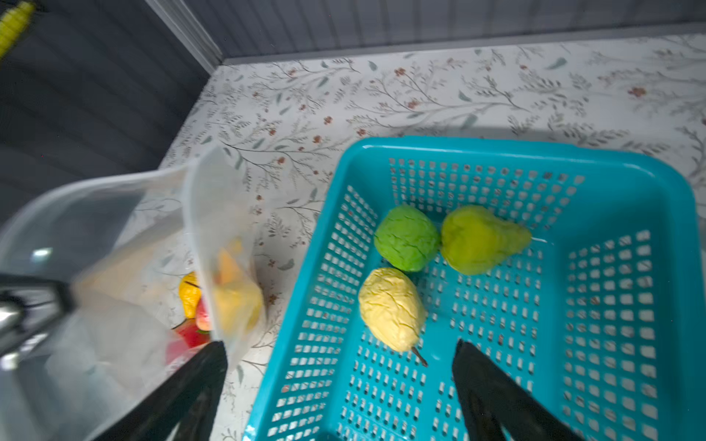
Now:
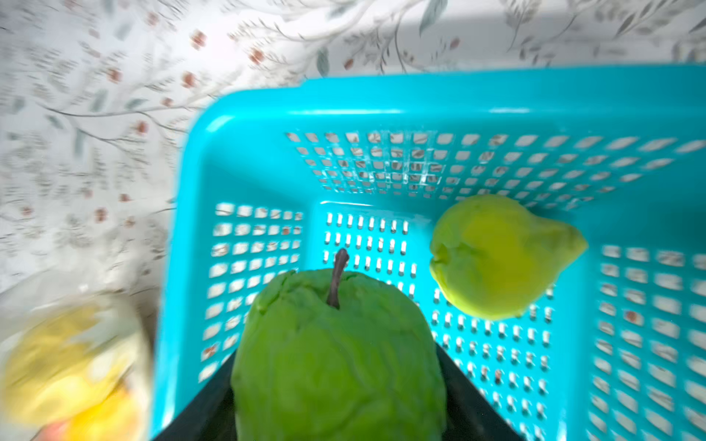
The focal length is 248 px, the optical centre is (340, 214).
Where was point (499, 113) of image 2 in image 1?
[489, 155]
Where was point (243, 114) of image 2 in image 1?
[374, 145]
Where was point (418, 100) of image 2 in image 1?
[455, 147]
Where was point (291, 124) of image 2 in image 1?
[394, 153]
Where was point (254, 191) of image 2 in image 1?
[362, 189]
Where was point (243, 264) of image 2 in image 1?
[349, 222]
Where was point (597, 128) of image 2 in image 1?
[533, 165]
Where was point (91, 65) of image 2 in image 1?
[259, 125]
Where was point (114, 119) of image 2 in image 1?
[265, 154]
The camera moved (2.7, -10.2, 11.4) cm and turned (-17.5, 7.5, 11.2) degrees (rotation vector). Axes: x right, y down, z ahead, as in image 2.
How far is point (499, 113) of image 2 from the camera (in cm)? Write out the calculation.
In image 1: (489, 155)
Lens distortion: small
With the camera's turn undone = (489, 155) rotated by (17.5, -7.5, -11.2) degrees = (443, 45)
Disparity in y = 45 - 113 = -68 px
Pixels from centre = 45 - 214 = -169 px
Depth = (focal length × move down - pixels from centre × move ahead) / disparity = (248 × (-10.2) - (-169) × 11.4) / (-68) = (-2529.6 - (-1926.6)) / (-68) = -603 / (-68) = 8.9 cm
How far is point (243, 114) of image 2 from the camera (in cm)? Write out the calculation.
In image 1: (374, 145)
Lens distortion: small
With the camera's turn undone = (374, 145) rotated by (17.5, -7.5, -11.2) degrees = (320, 51)
Disparity in x = 320 - 243 = 77 px
Pixels from centre = 320 - 340 = -20 px
Depth = (focal length × move right - pixels from centre × move ahead) / disparity = (248 × 2.7 - (-20) × 11.4) / 77 = (669.6 - (-228)) / 77 = 897.6 / 77 = 11.7 cm
